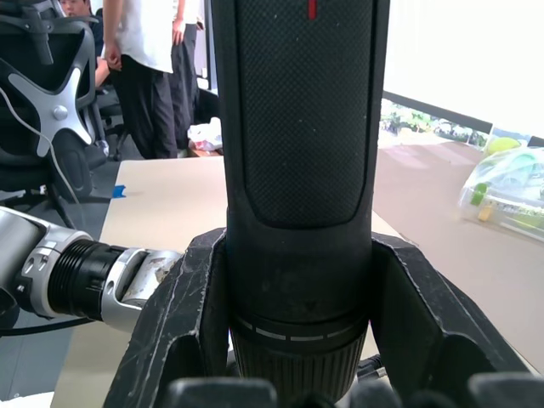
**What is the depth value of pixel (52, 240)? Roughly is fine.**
Pixel (52, 240) sits about 24 cm away.

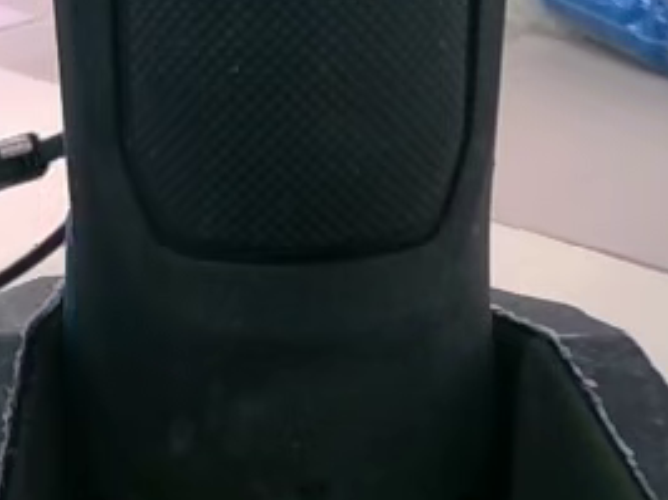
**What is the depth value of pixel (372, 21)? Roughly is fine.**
Pixel (372, 21) sits about 6 cm away.

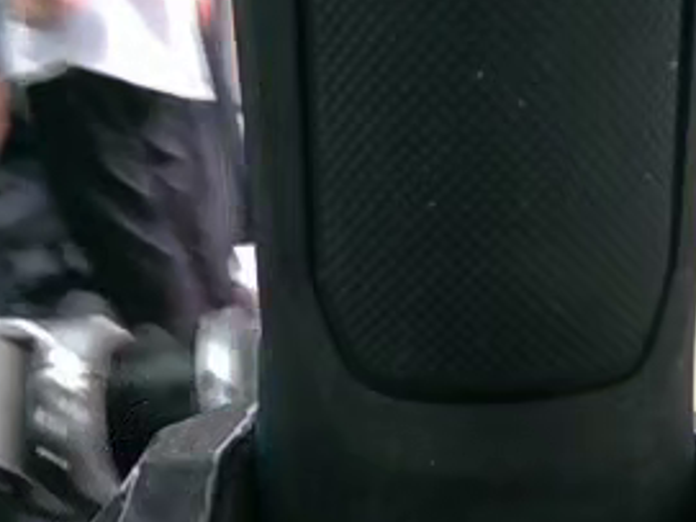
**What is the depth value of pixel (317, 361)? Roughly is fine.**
Pixel (317, 361) sits about 7 cm away.

